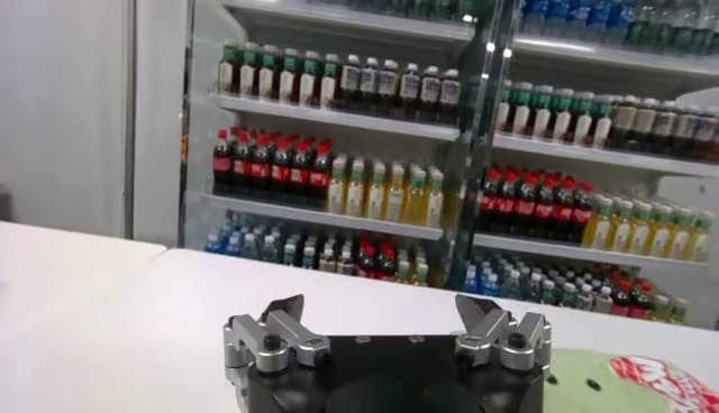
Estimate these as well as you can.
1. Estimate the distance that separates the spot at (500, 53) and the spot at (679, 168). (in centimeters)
78 cm
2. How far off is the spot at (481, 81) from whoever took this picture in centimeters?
117 cm
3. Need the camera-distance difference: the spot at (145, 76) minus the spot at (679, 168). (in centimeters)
57 cm
